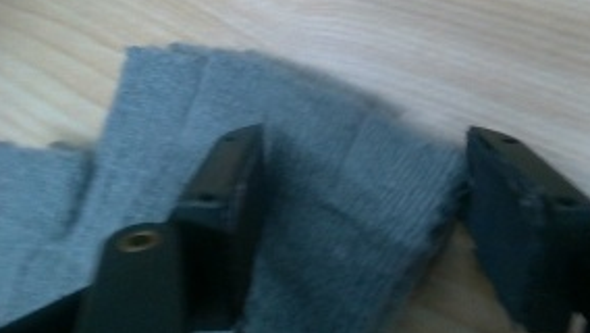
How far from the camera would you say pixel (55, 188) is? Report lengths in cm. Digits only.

10.8

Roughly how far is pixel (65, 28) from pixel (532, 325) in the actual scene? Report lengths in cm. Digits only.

16.6

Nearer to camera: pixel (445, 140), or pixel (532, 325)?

pixel (532, 325)

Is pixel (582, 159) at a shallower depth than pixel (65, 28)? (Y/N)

Y.

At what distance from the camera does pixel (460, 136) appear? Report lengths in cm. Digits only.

11.3

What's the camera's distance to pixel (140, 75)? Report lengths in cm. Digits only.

11.7

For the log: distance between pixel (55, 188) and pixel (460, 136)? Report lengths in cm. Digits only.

9.9

